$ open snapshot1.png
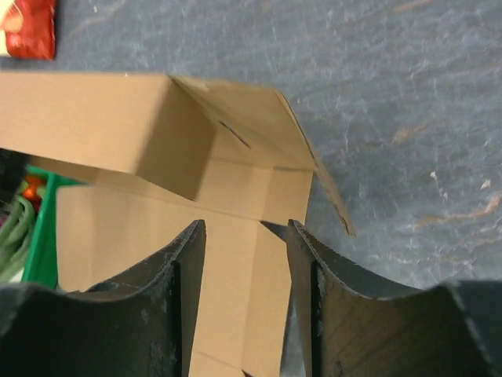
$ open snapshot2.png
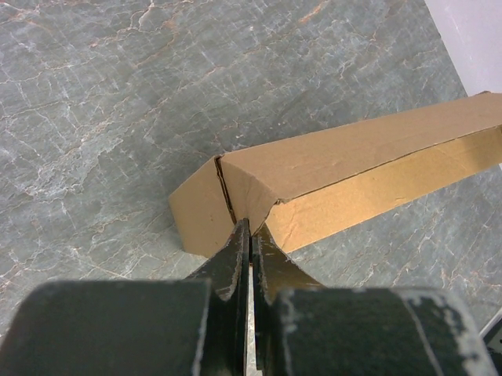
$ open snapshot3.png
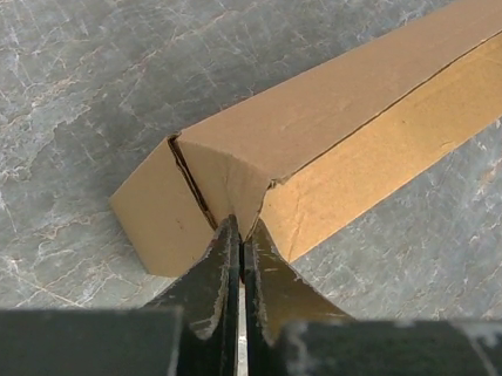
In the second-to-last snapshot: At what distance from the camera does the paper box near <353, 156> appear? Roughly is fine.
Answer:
Roughly 175 millimeters from the viewpoint.
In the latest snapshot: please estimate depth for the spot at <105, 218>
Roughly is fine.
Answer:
Roughly 319 millimeters from the viewpoint.
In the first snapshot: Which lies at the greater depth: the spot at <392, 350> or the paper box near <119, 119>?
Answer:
My answer is the paper box near <119, 119>.
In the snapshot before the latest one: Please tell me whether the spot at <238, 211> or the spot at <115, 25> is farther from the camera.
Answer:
That's the spot at <115, 25>.
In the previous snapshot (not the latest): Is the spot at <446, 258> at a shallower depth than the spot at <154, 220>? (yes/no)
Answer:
no
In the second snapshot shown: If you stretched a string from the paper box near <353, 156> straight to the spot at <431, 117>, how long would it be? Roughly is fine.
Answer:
Just about 99 millimeters.
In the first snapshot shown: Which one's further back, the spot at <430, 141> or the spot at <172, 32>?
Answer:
The spot at <172, 32> is more distant.
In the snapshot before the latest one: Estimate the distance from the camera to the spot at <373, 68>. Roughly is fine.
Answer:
I'd say 473 millimeters.
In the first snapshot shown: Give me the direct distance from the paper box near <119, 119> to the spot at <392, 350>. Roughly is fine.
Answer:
Close to 192 millimeters.
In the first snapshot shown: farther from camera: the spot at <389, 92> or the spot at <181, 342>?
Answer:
The more distant is the spot at <389, 92>.
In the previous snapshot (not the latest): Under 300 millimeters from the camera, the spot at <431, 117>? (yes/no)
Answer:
yes
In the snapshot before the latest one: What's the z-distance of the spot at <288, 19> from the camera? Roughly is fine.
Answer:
Somewhere near 425 millimeters.
